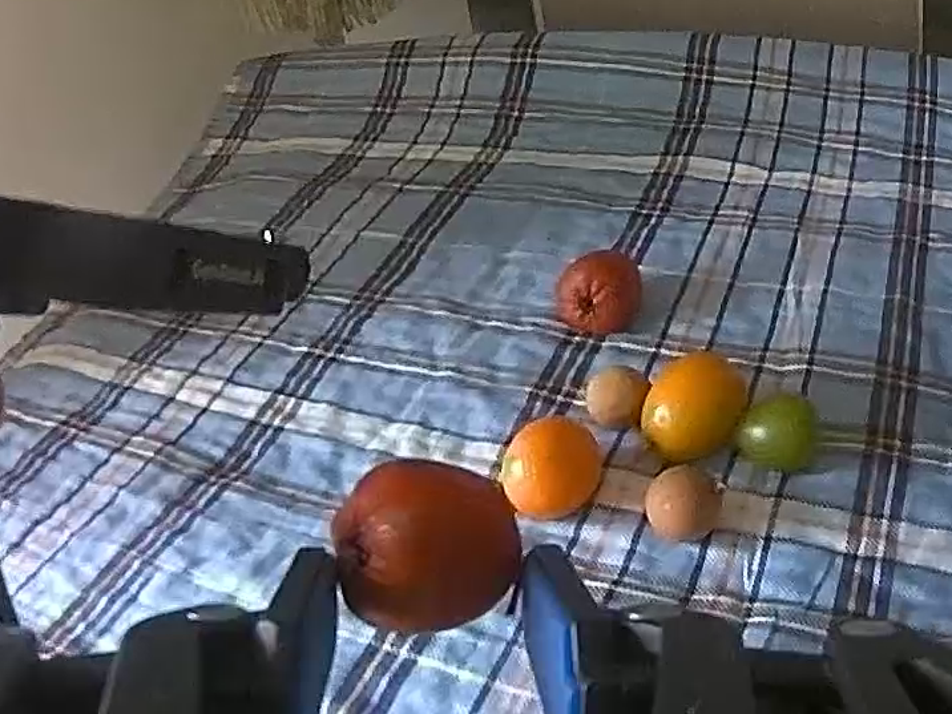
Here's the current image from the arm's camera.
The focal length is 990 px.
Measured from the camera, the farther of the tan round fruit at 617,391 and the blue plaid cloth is the blue plaid cloth.
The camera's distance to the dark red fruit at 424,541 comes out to 0.13m.
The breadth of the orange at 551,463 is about 0.03m.
